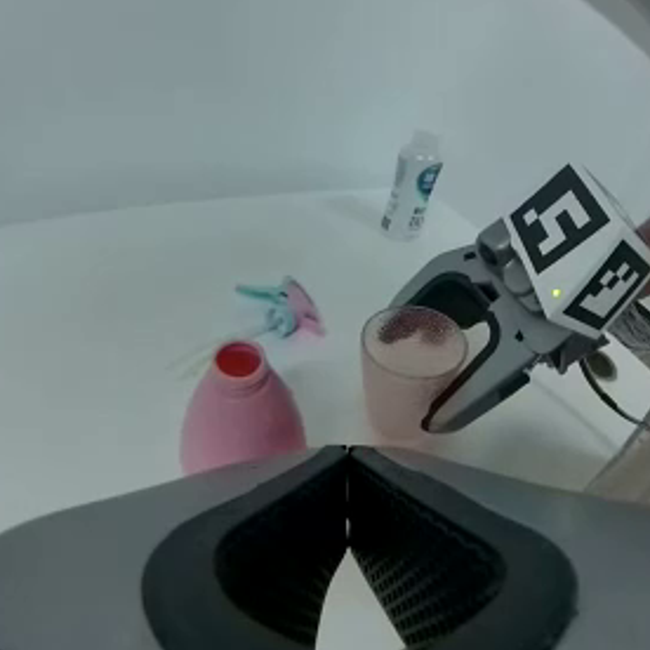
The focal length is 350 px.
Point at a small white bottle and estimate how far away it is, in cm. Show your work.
Pixel: (420, 163)
Edges: (399, 239), (427, 132)
Apparent span = sqrt((427 - 399)**2 + (239 - 132)**2) = 111 px
True span ~ 17.0 cm
Depth = focal length * true span / apparent span = 350 * 17.0 / 111 = 53.6 cm
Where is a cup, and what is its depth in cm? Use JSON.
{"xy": [415, 349], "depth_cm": 28.8}
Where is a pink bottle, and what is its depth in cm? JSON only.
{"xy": [241, 410], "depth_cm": 15.4}
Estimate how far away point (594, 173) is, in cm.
121.7
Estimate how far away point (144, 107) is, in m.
0.471
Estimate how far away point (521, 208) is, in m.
0.219
